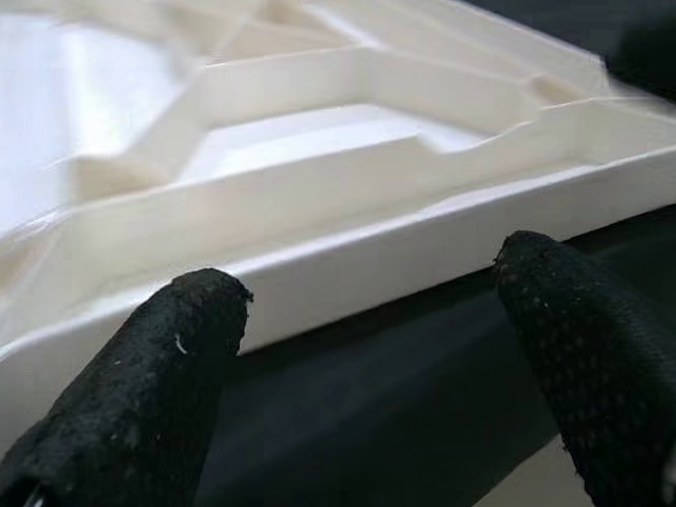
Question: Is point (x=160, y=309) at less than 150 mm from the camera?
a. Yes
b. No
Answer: a

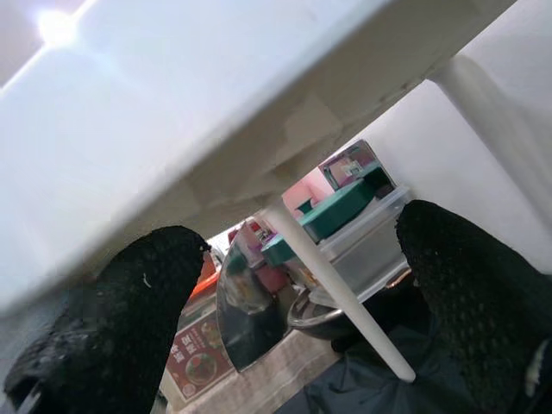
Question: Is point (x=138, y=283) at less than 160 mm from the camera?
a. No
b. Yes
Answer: b

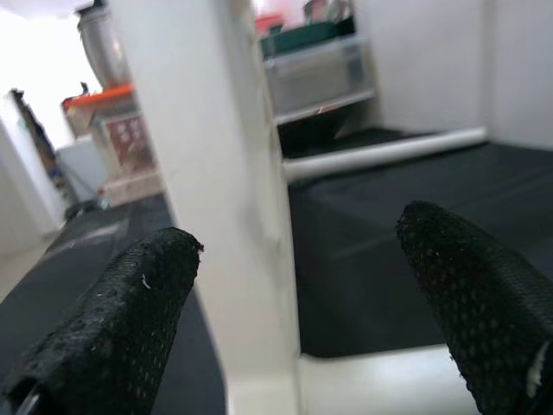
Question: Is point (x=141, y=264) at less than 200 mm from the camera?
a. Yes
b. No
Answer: a

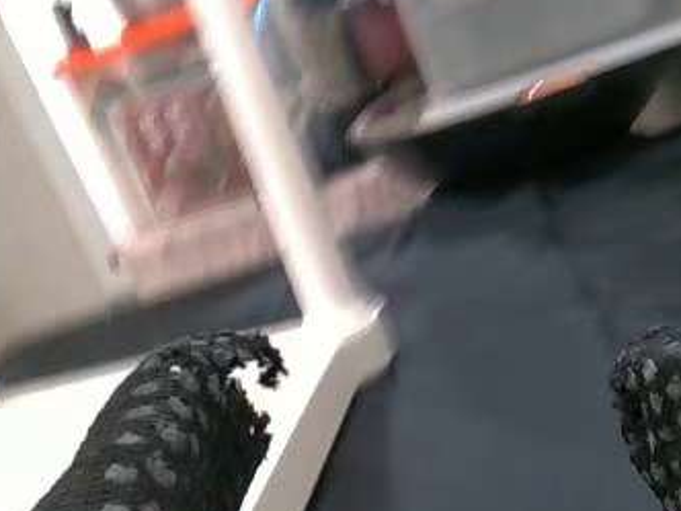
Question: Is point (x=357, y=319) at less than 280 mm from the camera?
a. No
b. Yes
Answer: a

